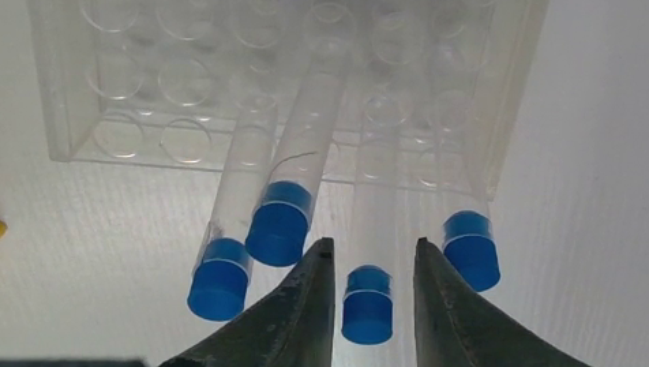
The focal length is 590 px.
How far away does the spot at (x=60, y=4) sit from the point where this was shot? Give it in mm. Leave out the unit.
188
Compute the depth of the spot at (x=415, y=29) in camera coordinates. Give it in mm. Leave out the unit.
189
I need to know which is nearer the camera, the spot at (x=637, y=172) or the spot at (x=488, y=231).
spot at (x=488, y=231)
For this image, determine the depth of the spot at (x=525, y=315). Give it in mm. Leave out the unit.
255
